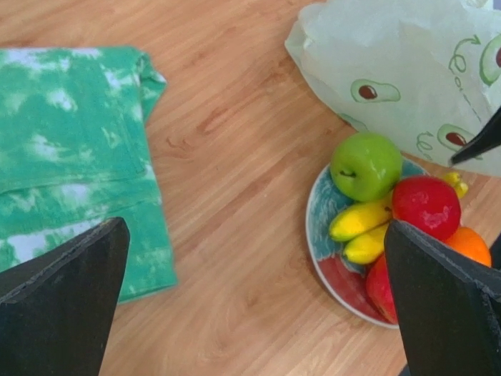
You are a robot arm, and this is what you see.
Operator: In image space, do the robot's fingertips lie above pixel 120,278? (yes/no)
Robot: Yes.
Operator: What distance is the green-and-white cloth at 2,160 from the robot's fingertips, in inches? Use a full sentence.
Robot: The Euclidean distance from the gripper fingertips to the green-and-white cloth at 2,160 is 15.3 in.
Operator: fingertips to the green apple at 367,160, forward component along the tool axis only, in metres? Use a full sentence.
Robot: Along the tool axis, the green apple at 367,160 sits beyond the tool tip by 0.256 m.
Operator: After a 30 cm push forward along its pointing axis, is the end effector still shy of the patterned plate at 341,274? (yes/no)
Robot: No
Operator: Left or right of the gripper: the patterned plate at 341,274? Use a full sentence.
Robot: The side of the gripper that the patterned plate at 341,274 is on is the right.
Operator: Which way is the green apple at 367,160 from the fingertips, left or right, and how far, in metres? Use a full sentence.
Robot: In the left-right direction, the green apple at 367,160 is displaced from the claw by 0.118 m right.
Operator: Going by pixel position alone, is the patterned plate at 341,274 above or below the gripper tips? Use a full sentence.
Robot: In the image, the patterned plate at 341,274 is below the gripper tips.
